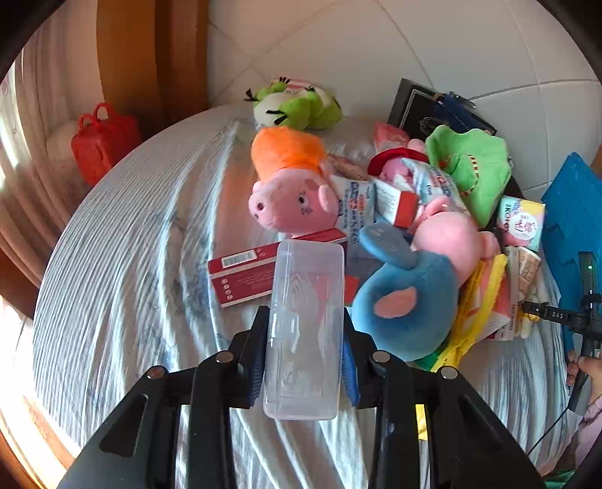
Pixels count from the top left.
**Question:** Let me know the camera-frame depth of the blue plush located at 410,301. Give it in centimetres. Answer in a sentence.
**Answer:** From the viewpoint of this photo, the blue plush located at 410,301 is 14.1 centimetres away.

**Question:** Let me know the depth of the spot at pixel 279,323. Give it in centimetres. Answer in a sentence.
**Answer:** From the viewpoint of this photo, the spot at pixel 279,323 is 9.8 centimetres away.

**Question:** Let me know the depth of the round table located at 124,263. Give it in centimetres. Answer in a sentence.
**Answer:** From the viewpoint of this photo, the round table located at 124,263 is 23.4 centimetres away.

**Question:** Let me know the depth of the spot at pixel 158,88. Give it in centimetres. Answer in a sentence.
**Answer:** From the viewpoint of this photo, the spot at pixel 158,88 is 44.6 centimetres away.

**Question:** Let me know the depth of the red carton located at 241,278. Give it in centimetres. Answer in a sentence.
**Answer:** From the viewpoint of this photo, the red carton located at 241,278 is 20.9 centimetres away.

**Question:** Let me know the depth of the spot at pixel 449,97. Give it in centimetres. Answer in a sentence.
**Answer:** From the viewpoint of this photo, the spot at pixel 449,97 is 34.0 centimetres away.

